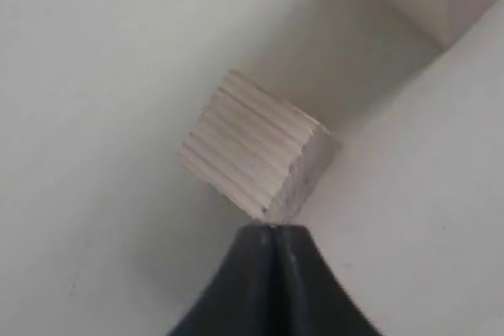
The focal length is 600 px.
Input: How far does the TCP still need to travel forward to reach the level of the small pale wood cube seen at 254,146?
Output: 13.8 cm or so.
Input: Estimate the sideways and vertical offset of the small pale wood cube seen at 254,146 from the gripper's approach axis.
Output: It's 0.9 cm to the left and 3.4 cm down.
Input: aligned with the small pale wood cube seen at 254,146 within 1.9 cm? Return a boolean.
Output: false
